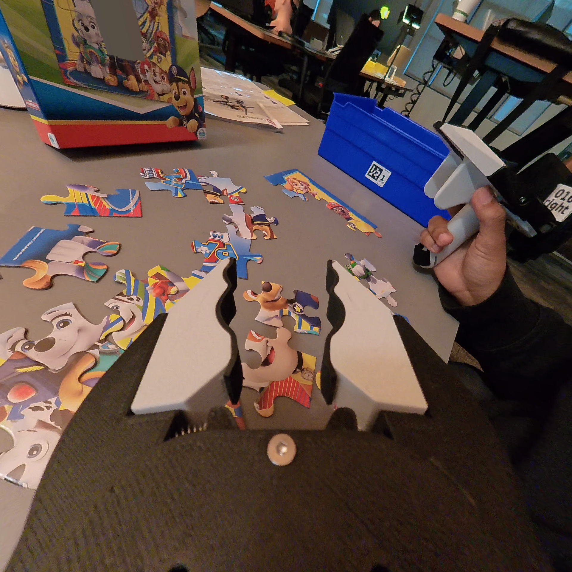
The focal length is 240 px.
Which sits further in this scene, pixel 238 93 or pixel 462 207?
pixel 238 93

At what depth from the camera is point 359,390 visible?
6.6 cm

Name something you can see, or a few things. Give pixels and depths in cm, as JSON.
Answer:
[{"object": "grey table", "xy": [294, 161], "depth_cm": 44.0}, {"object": "blue bin", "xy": [380, 148], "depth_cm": 42.1}, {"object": "puzzle box", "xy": [117, 77], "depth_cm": 24.6}]

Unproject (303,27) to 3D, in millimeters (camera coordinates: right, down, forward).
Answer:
(249, -3634, 3375)

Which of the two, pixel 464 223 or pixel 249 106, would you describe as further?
pixel 249 106

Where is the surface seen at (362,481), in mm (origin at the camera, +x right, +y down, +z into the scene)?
(15, 37, 46)

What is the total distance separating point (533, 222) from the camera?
0.24m

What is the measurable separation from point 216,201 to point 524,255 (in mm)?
368

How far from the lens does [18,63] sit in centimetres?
19.8

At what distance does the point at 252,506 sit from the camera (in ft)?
0.14

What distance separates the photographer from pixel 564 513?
0.16 meters

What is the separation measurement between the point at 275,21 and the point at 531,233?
118.41 inches

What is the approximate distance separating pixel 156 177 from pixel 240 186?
0.10 metres

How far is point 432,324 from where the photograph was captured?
0.905 feet

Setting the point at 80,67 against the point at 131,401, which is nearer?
the point at 131,401

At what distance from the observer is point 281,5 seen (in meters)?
2.07

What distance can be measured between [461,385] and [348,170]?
0.49 m

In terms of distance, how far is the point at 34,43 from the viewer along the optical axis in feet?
0.65
